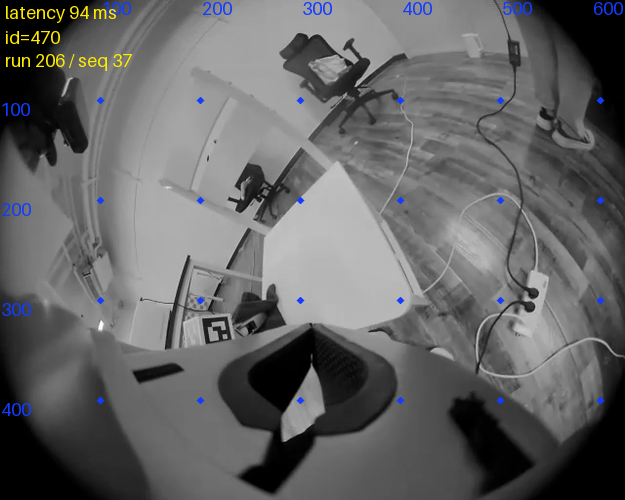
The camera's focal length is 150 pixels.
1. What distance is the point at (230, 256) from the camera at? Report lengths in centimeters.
~283.8 cm
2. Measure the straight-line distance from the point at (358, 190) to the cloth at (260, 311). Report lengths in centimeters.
~36.2 cm
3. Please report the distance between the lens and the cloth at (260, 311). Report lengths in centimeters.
~34.0 cm
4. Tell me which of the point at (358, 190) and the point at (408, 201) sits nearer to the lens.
the point at (358, 190)
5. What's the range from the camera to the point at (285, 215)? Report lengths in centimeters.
~49.7 cm
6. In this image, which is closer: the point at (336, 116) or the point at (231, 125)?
the point at (231, 125)
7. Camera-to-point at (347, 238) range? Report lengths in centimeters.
~26.7 cm
